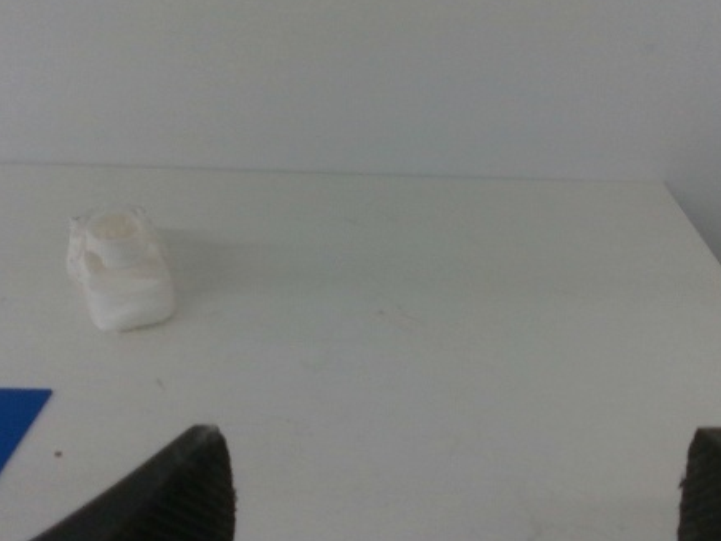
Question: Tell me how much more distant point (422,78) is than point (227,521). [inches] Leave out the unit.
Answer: 19.2

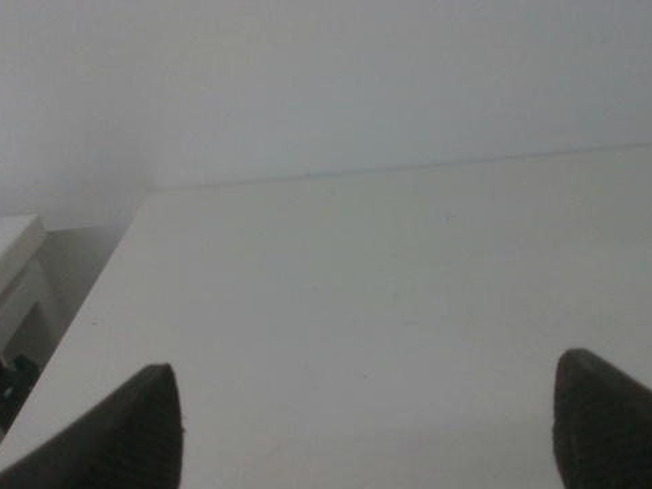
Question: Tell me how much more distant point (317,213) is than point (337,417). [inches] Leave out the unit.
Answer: 9.3

